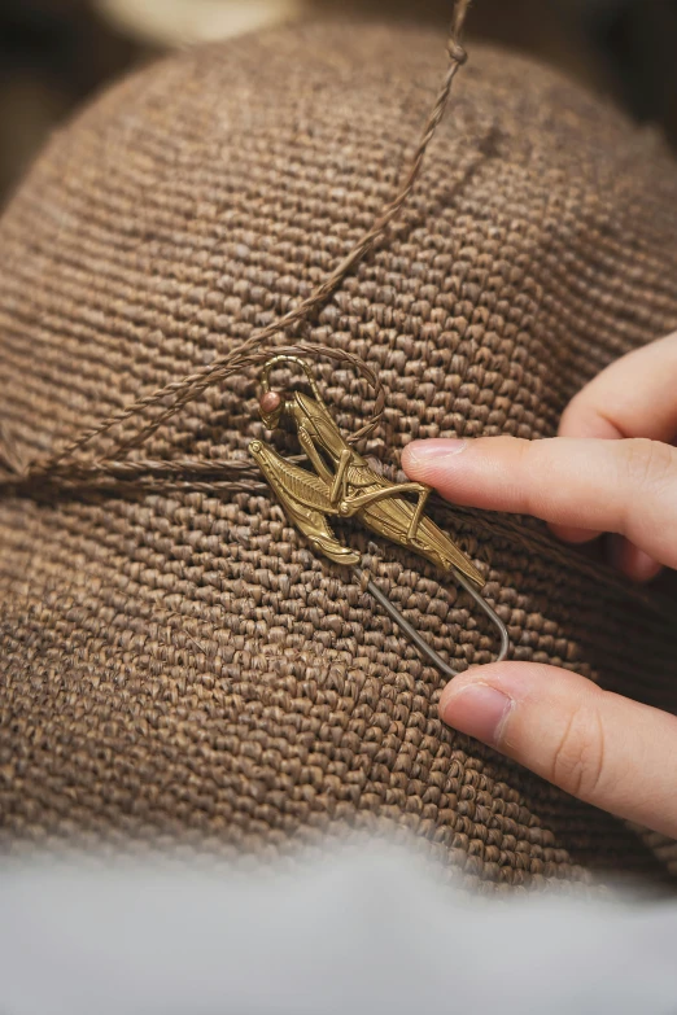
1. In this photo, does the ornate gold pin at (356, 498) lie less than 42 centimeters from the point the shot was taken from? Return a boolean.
true
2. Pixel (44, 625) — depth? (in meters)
0.200 meters
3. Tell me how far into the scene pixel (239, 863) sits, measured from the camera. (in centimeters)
18.2 centimeters
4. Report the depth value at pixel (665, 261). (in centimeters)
23.4 centimeters
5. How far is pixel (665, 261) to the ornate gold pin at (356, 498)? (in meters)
0.097 meters
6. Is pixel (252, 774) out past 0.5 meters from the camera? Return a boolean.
false
